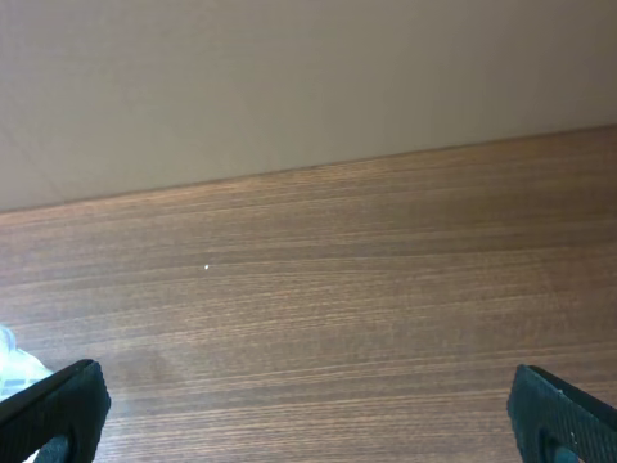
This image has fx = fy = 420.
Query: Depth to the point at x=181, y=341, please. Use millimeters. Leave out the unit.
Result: 356
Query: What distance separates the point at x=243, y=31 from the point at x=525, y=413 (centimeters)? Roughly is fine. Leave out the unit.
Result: 32
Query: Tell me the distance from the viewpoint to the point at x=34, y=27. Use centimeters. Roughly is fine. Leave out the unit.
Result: 30
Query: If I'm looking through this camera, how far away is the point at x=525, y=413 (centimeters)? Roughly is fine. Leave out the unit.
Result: 9
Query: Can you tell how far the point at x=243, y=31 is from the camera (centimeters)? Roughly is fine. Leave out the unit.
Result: 32
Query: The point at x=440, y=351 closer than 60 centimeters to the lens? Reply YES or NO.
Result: YES
